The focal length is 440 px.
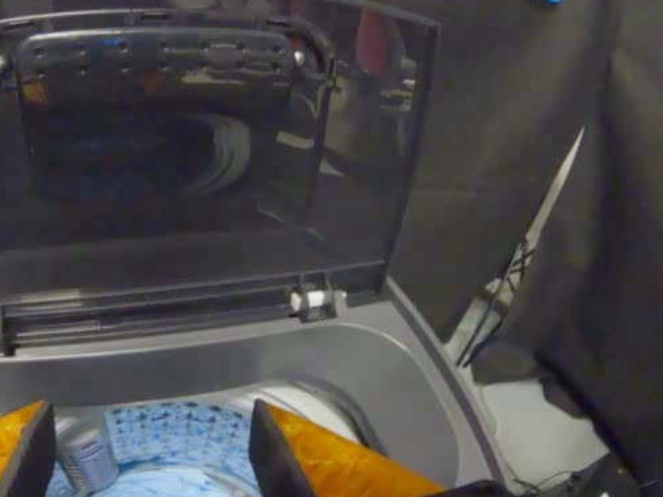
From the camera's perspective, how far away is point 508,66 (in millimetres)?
524

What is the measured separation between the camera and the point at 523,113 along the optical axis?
0.59 meters

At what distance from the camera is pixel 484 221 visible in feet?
2.33

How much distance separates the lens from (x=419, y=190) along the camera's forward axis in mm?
597

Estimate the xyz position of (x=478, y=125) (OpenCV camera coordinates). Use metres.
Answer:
(0.217, -0.185, 0.567)

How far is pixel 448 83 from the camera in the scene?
49.8 centimetres

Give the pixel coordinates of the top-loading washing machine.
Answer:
[437,405]

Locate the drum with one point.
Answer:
[169, 433]

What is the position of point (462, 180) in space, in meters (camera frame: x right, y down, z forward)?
(0.199, -0.109, 0.623)

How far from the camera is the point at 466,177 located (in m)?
0.62

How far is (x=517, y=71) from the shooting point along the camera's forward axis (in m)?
0.54

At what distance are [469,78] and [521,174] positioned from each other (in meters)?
0.24

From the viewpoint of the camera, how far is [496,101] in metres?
0.55
